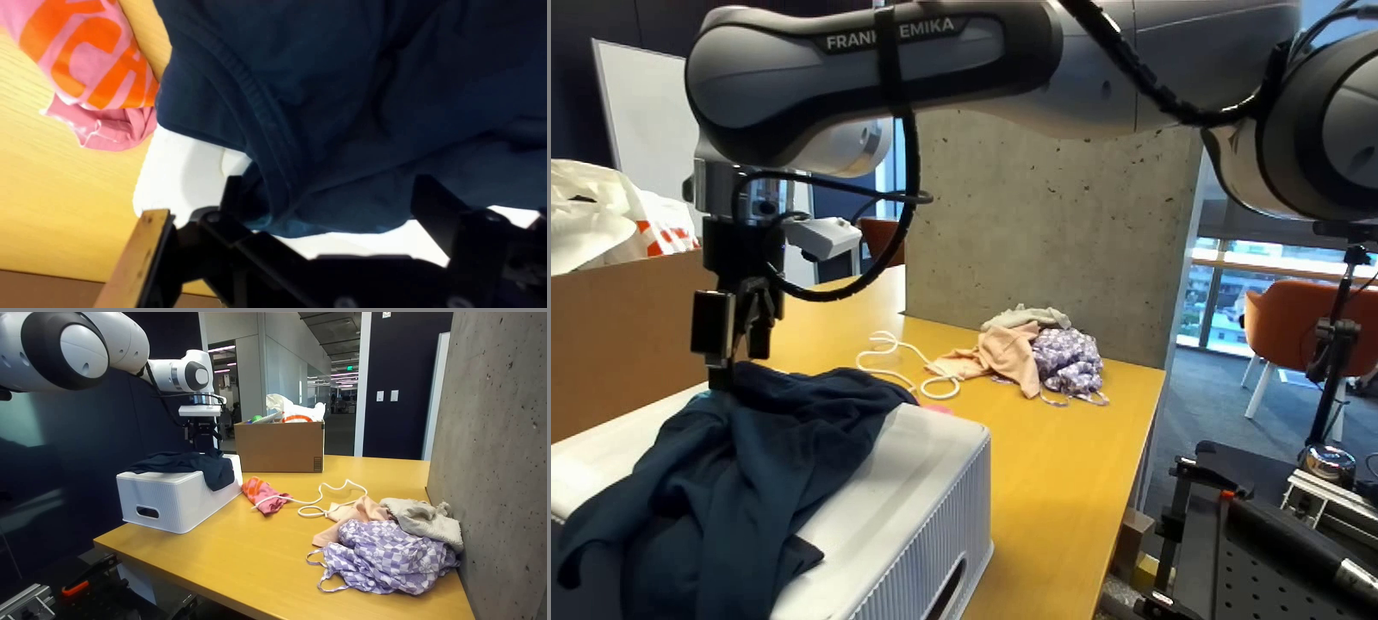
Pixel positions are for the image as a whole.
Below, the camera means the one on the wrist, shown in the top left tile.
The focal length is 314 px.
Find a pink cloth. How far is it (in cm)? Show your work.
Position in the image: (85, 81)
Endpoints: (50, 82), (134, 37)
Apparent size = √((134 - 50)² + (82 - 37)²) = 95 px
Physical size ≈ 8.1 cm
Depth = focal length · physical size / apparent size = 314 · 8.1 / 95 = 26.8 cm
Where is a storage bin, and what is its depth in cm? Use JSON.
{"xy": [179, 172], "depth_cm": 20.2}
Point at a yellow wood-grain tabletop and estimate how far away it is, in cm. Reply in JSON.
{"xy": [59, 204], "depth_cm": 38.8}
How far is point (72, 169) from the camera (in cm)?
36.8
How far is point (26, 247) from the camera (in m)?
0.41
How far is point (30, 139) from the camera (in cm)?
35.0
